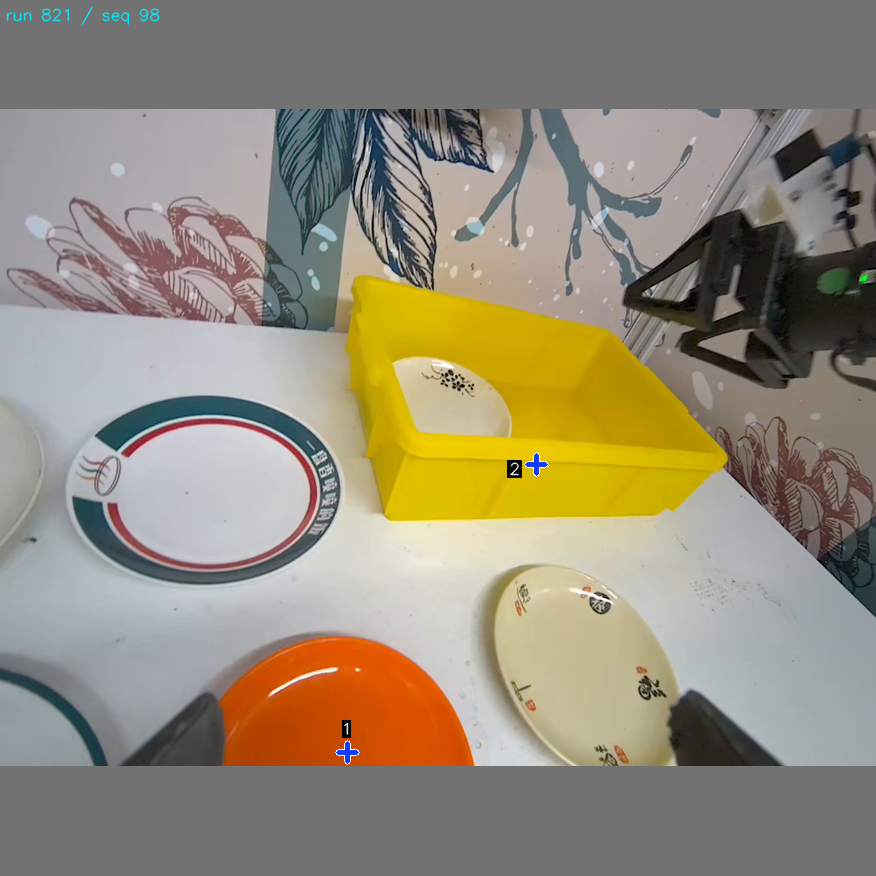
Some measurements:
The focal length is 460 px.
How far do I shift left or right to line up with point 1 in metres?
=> Estimate: 0.053 m to the left.
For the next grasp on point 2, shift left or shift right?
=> Pretty sure it's right.
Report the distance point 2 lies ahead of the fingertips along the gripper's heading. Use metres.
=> Point 2 is 0.279 m ahead.
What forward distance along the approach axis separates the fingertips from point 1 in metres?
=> Around 0.098 m to go.
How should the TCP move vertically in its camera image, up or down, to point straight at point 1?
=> In the picture, down.
